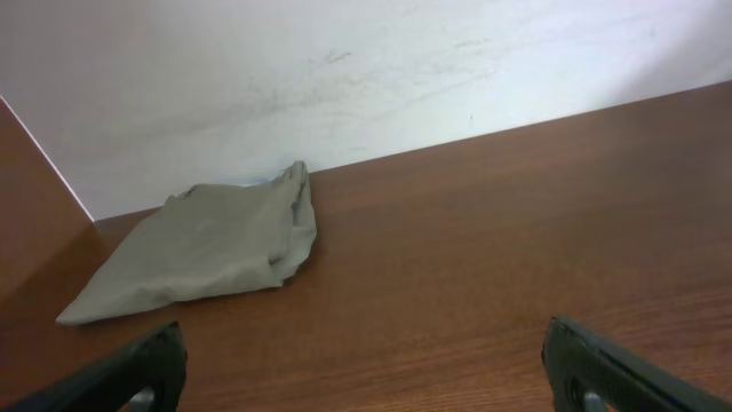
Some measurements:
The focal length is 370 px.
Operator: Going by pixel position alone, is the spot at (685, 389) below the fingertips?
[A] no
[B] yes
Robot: [B] yes
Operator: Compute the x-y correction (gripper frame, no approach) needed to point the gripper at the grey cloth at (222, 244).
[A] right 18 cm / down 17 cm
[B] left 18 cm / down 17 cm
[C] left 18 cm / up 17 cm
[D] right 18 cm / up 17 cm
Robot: [B] left 18 cm / down 17 cm
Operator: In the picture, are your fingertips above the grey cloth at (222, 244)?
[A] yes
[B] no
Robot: [B] no
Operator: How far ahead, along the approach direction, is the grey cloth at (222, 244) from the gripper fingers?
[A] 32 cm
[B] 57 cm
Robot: [A] 32 cm
